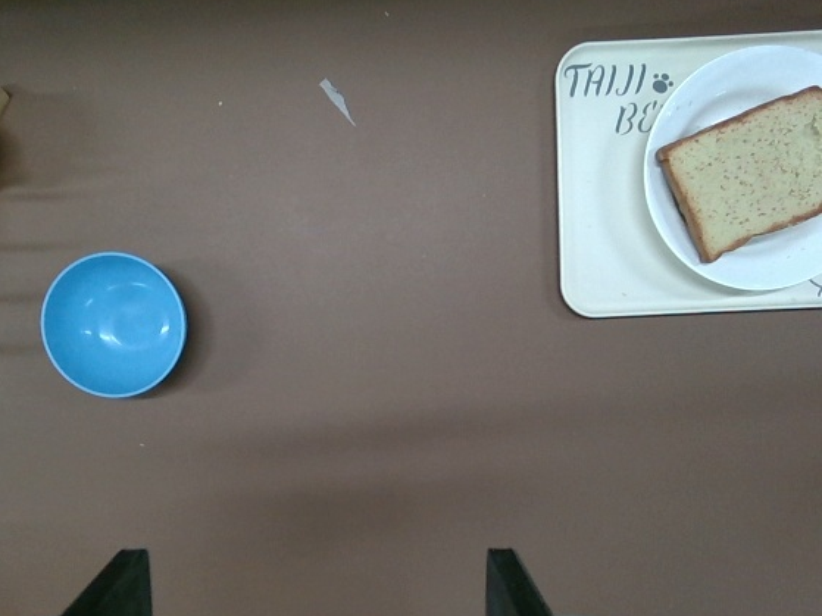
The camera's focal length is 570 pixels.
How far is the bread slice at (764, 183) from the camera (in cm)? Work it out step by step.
Physical size ≈ 10.7 cm
Edges: (736, 116), (784, 227)
Size in the image = √((784 - 736)² + (227 - 116)²) = 121 px
Distance = focal length × physical size / size in the image = 570 × 10.7 / 121 = 50.4 cm
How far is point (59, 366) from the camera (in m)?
0.53
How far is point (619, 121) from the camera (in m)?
0.56
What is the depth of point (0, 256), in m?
0.57
